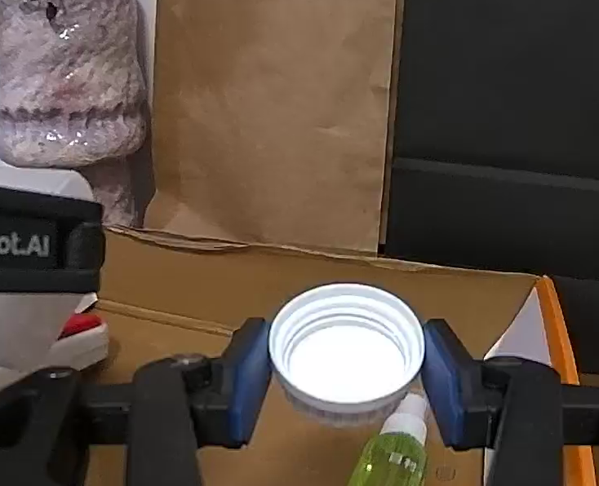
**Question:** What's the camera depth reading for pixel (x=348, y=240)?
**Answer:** 41.4 cm

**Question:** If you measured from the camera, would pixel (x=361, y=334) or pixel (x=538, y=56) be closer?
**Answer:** Pixel (x=361, y=334)

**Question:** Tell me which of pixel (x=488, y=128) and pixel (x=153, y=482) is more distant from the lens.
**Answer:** Pixel (x=488, y=128)

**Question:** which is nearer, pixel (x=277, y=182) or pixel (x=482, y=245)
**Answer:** Pixel (x=482, y=245)

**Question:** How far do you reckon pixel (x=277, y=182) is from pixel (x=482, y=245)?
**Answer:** 15.0 cm

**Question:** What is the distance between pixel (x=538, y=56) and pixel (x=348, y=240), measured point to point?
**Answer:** 17.6 cm

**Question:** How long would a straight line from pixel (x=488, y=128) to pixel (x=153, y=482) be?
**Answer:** 31.1 cm

